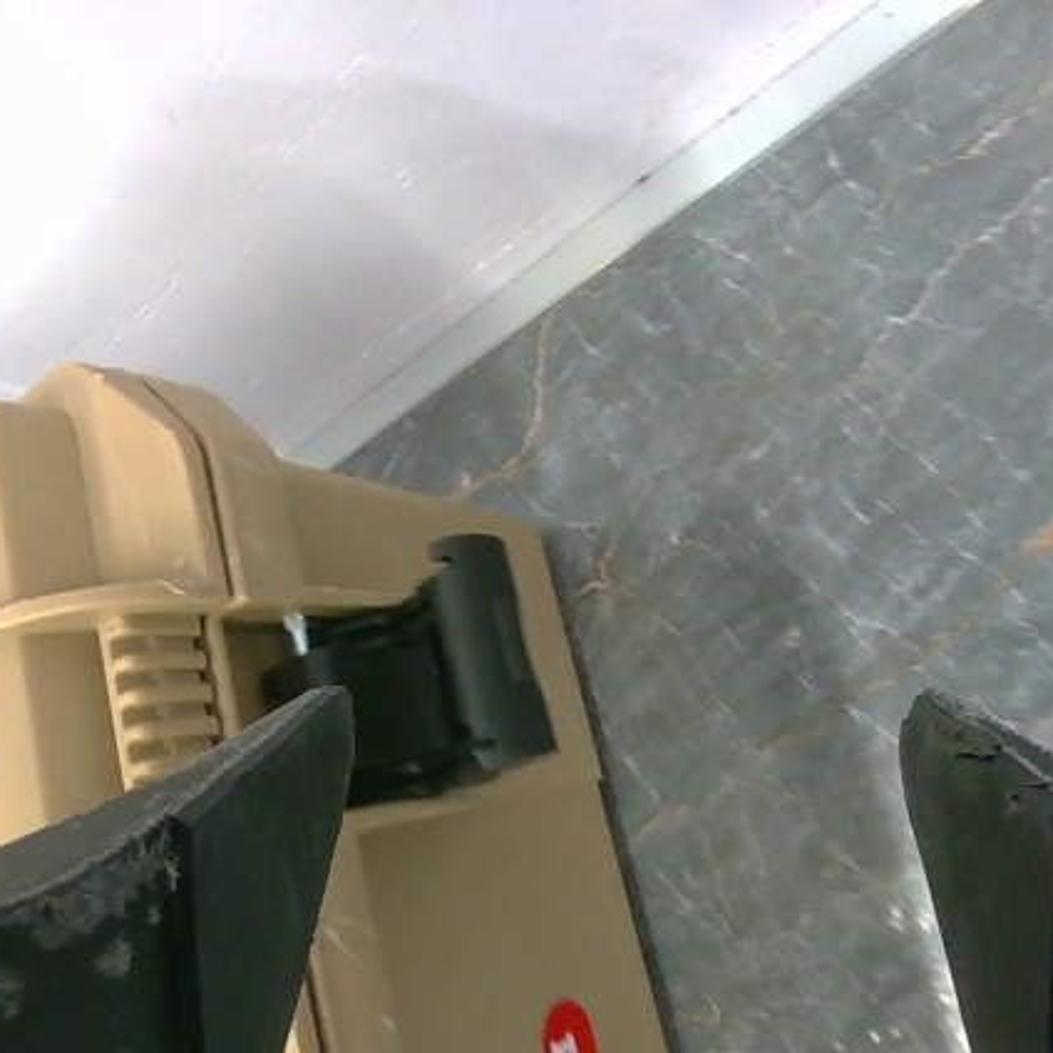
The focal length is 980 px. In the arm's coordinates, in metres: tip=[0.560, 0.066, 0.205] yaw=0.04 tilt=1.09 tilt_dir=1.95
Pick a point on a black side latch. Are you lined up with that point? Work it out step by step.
Black side latch: at (433, 669)
Spot straight below the gripper: (940, 704)
Offset right in the image ~ -0.076 m
Offset up in the image ~ 0.010 m
Image right, in the arm's axes = (cos(yaw), sin(yaw)) = (cos(0.04), sin(0.04)) = (0.999, 0.040)
Image up, in the arm's axes = (-sin(yaw), cos(yaw)) = (-0.040, 0.999)
Move = offset right * image right + offset up * image up = -0.076 * (0.999, 0.040) + 0.010 * (-0.040, 0.999) = (-0.076, 0.007) m
New position = tip + move = (0.560, 0.066) + (-0.076, 0.007) = (0.484, 0.073) m
Length of the move = sqrt((-0.076)**2 + 0.007**2) = 0.076 m
Lined up (within 0.02 m)? 0.076 >= 0.02, so no
